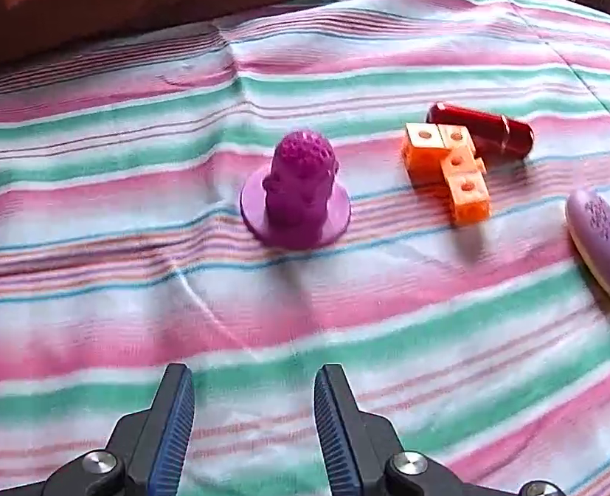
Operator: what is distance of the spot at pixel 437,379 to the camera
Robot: 18.8 cm
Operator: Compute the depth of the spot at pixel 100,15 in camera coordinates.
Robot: 27.8 cm
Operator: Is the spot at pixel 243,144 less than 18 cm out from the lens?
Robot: no
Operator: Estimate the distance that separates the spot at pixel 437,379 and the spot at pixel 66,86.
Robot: 29.5 cm
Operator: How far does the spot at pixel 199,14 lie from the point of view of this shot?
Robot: 32.2 cm
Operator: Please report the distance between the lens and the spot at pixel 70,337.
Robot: 17.4 cm
